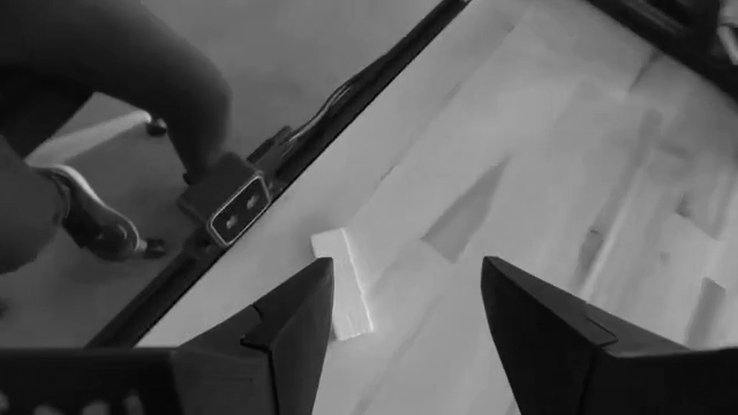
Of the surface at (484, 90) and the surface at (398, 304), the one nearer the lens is the surface at (398, 304).
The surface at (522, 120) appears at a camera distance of 13.4 inches.
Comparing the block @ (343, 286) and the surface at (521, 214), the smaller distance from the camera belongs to the block @ (343, 286).
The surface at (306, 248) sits 10.3 inches from the camera.
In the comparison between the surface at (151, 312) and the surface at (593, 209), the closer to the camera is the surface at (151, 312).
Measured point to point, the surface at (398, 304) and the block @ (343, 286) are 1.6 inches apart.
